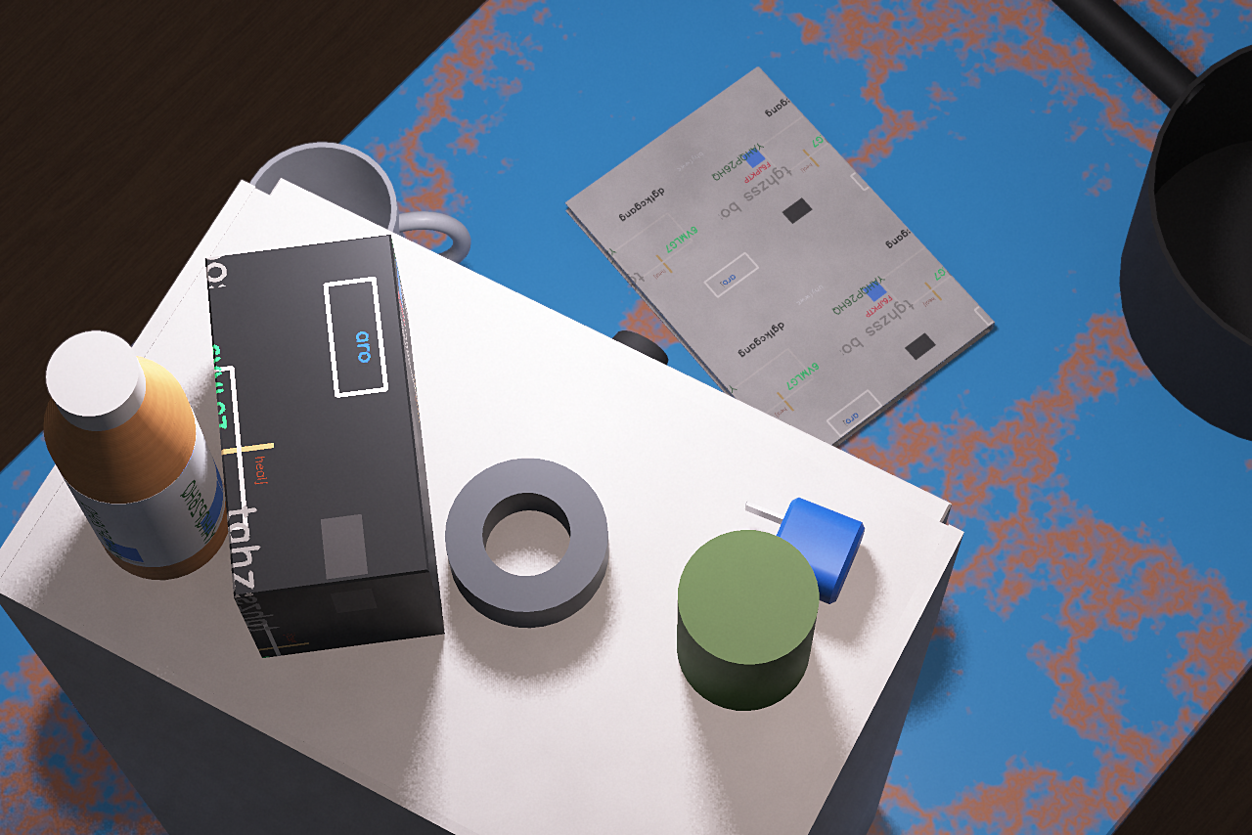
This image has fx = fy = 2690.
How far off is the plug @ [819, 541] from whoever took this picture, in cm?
97.1 centimetres.
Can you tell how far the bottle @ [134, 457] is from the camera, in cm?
89.3 centimetres.
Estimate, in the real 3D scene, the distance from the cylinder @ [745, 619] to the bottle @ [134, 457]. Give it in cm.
21.3 centimetres.
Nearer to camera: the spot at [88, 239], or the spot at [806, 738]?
The spot at [806, 738].
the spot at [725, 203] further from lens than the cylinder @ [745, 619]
Yes.
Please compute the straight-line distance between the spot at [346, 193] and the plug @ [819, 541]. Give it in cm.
60.0 centimetres.
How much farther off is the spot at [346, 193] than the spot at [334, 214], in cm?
44.8 centimetres.
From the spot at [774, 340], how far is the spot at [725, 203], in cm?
8.9 centimetres.
